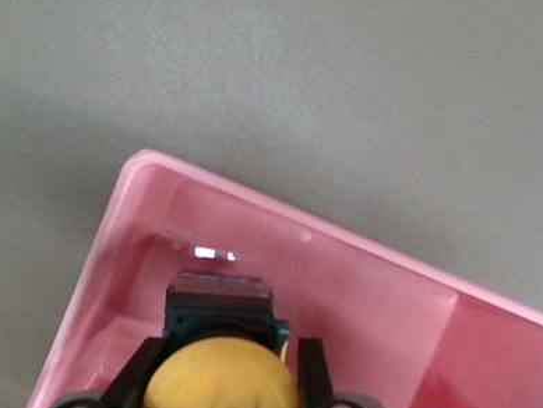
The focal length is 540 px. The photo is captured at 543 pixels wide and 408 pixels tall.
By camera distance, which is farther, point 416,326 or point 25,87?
point 416,326

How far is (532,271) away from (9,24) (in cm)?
23.5

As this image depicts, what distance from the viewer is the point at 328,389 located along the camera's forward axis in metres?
0.13

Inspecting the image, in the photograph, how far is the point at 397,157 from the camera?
22.0cm

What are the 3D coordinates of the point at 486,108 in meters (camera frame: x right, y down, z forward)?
(0.089, -0.040, 0.221)

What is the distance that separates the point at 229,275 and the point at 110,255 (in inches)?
2.35

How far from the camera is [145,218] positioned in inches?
7.95

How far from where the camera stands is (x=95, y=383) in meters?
0.22

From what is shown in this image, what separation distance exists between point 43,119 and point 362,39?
0.426 ft

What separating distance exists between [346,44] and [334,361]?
0.426ft

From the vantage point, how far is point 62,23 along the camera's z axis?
8.07 inches

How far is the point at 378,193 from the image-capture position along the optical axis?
0.22 m

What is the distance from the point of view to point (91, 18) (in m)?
0.20

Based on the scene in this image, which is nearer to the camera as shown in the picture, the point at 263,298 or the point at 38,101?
the point at 263,298

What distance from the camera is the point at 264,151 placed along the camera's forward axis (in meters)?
0.22

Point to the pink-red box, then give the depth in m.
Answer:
(490, 368), 0.194 m

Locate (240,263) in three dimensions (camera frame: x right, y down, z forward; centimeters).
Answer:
(-1.2, 2.4, 21.8)
